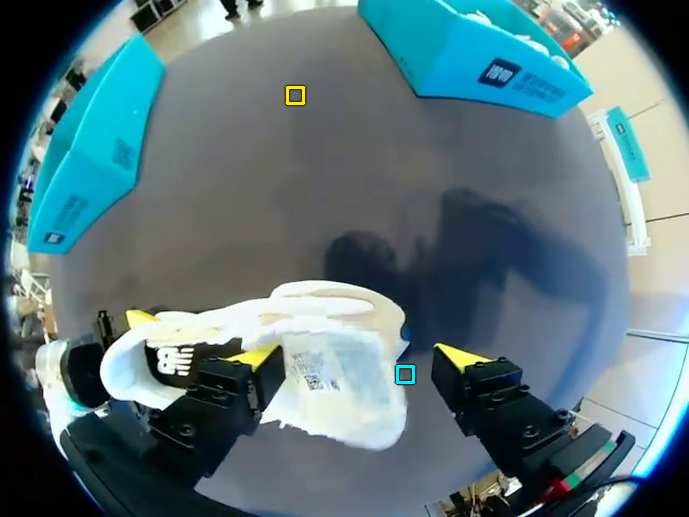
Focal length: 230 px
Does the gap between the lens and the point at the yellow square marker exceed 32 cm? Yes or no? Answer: no
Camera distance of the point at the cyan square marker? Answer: about 22.0 cm
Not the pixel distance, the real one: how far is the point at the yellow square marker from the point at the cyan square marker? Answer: about 34.9 cm
